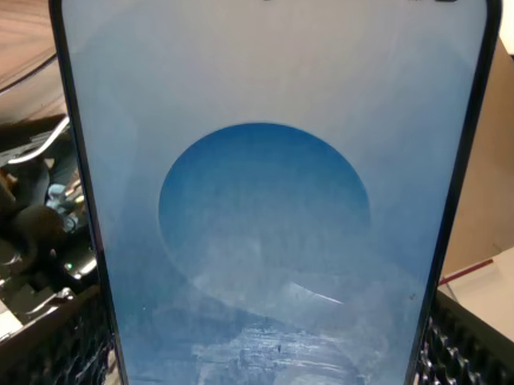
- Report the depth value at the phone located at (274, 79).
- about 0.068 m
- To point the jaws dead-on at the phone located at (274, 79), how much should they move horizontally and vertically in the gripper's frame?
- 0.002 m to the right, 0.057 m up
